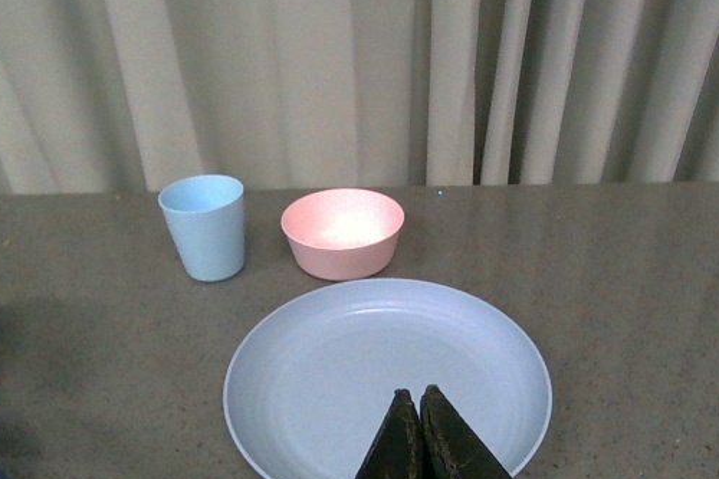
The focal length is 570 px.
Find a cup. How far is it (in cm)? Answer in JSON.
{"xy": [207, 235], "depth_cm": 50.1}
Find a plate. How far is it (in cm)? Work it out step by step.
Pixel: (314, 379)
Opposite edges: (228, 422), (540, 354)
Apparent size = sqrt((540 - 228)^2 + (422 - 354)^2) = 319 px
Actual size ≈ 21.6 cm
Depth = focal length * actual size / apparent size = 570 * 21.6 / 319 = 38.6 cm
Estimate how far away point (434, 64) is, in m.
0.622
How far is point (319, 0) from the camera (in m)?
0.574
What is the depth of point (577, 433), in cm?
38.1
